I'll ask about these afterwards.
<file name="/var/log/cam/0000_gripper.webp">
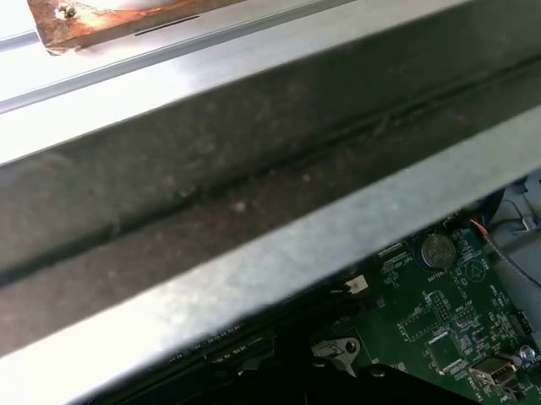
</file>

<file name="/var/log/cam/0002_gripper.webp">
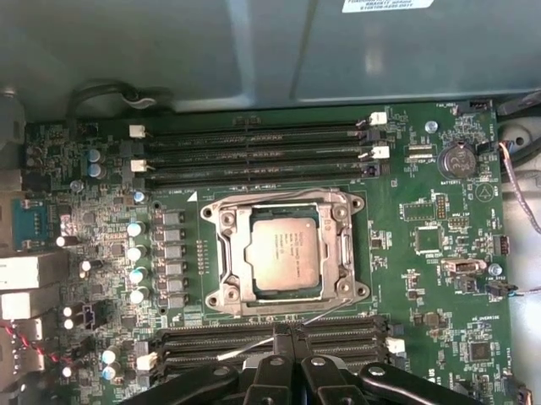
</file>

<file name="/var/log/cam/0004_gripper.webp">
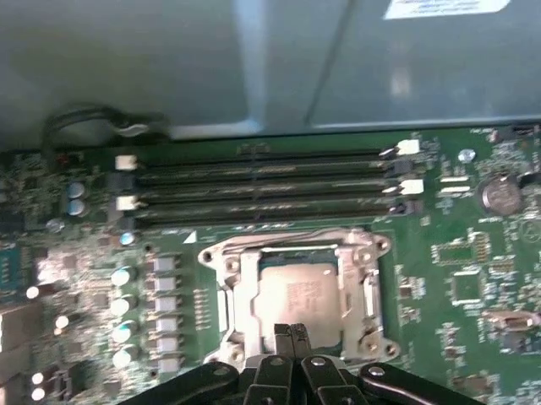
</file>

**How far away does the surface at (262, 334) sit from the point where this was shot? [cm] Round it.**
17 cm

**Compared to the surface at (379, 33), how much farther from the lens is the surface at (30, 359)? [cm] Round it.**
8 cm

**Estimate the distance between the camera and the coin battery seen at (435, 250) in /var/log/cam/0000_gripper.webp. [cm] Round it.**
18 cm

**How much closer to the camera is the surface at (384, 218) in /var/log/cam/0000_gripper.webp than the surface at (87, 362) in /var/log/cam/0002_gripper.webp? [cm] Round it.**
18 cm

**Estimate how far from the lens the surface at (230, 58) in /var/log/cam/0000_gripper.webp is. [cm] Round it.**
22 cm

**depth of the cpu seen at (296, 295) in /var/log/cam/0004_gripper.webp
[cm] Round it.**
17 cm

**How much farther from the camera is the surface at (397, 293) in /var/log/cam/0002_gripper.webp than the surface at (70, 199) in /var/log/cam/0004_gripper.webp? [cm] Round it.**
4 cm

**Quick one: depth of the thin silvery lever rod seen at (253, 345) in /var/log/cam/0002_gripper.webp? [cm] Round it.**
21 cm

